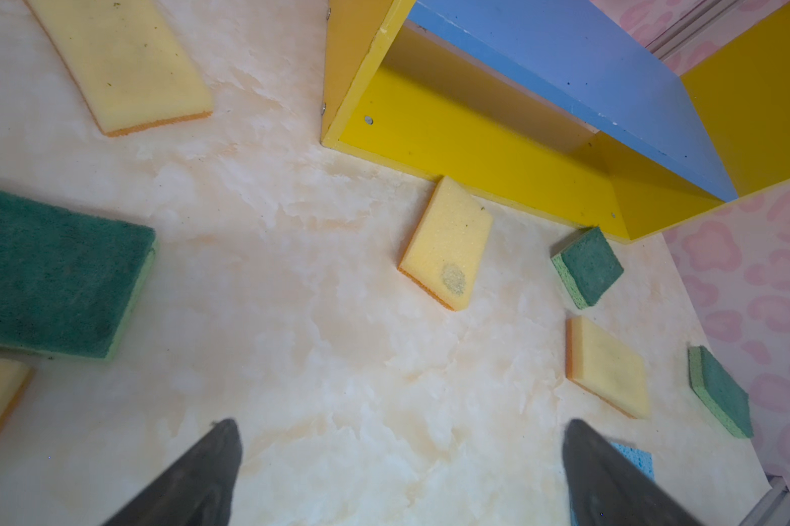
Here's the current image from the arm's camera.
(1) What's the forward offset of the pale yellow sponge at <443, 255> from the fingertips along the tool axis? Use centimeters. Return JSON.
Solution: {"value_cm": 21.1}
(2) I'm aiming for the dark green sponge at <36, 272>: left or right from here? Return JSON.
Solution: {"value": "left"}
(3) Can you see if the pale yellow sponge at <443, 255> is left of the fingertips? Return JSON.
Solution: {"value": false}
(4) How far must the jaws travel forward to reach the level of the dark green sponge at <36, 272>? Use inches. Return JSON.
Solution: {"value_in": 3.4}
